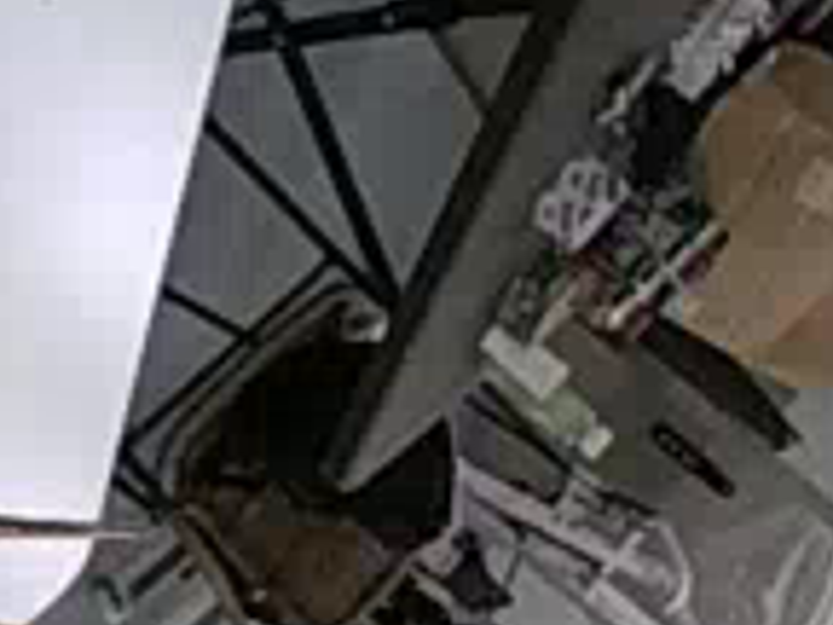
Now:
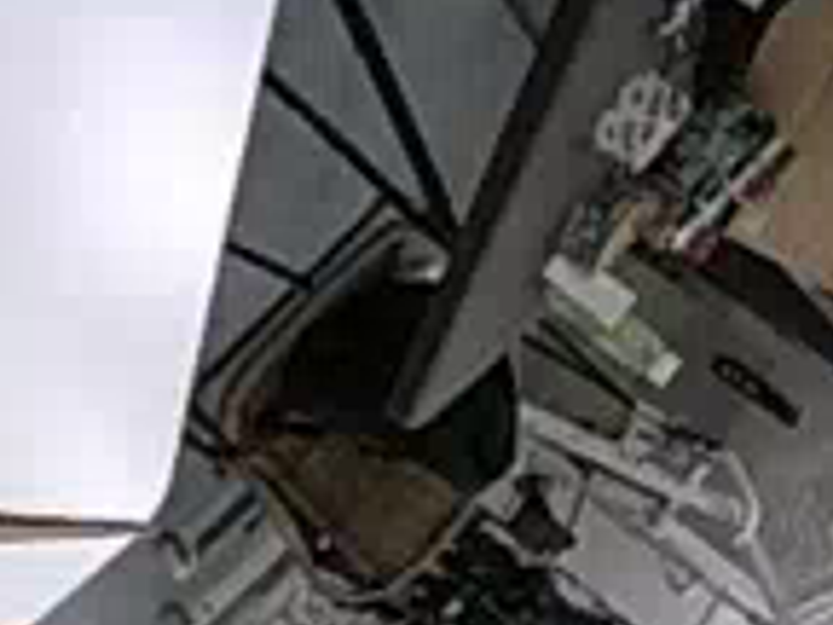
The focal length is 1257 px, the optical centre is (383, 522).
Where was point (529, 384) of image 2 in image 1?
[466, 446]
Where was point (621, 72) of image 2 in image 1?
[562, 153]
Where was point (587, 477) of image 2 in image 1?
[522, 539]
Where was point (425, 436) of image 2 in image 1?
[358, 497]
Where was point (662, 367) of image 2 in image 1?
[594, 439]
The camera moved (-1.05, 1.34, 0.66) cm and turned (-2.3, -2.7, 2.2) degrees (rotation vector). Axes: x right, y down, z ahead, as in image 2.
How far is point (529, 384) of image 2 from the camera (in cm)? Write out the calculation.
Match in image 1: (466, 446)
Lens distortion: small
Without the rotation = (466, 446) rotated by (2.3, 2.7, -2.2) degrees = (522, 390)
Disparity in x = 522 - 529 = -7 px, too small to triangulate
Depth by eye ~ 374.6 cm
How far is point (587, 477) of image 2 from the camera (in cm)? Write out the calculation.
Match in image 1: (522, 539)
Lens distortion: small
Without the rotation = (522, 539) rotated by (2.3, 2.7, -2.2) degrees = (582, 482)
Disparity in x = 582 - 587 = -5 px, too small to triangulate
Depth by eye ~ 378.0 cm
